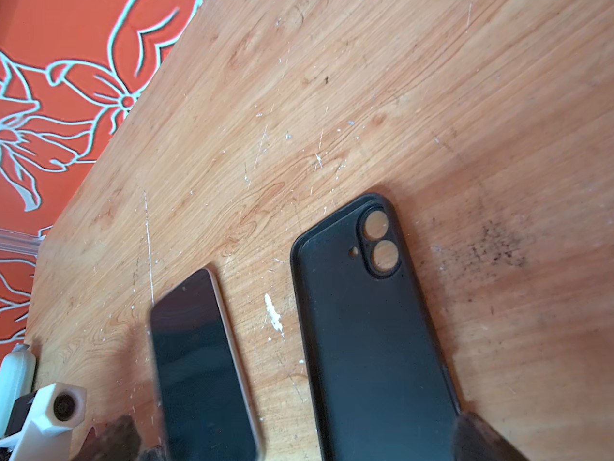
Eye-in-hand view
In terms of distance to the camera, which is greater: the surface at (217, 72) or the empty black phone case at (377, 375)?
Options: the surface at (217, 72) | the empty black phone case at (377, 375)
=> the surface at (217, 72)
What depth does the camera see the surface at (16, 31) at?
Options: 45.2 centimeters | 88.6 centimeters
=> 45.2 centimeters
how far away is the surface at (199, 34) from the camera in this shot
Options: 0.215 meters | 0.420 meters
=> 0.420 meters
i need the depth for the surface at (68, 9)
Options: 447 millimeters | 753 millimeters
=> 447 millimeters
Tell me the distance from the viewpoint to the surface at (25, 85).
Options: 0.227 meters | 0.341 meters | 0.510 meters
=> 0.510 meters
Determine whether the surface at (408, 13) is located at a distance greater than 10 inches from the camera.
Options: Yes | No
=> No
